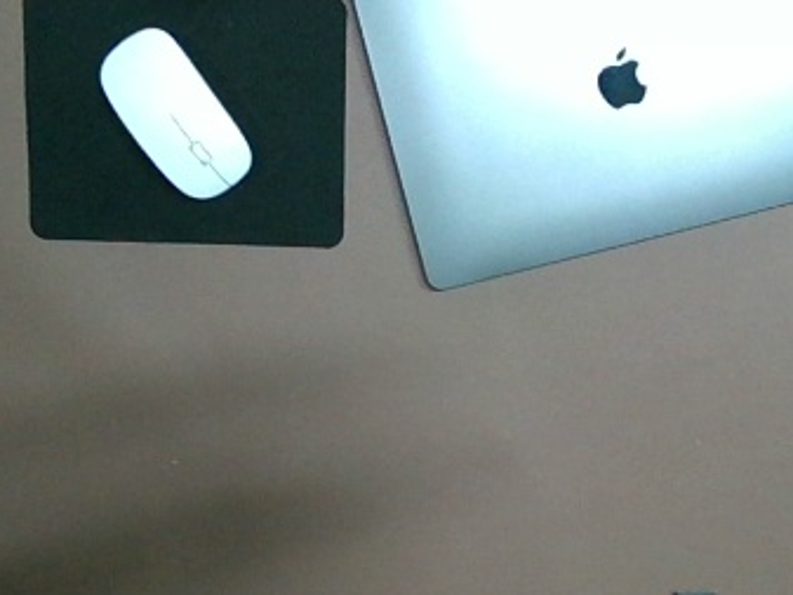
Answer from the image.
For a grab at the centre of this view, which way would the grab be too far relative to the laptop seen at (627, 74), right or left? left
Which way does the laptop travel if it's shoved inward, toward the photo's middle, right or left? left
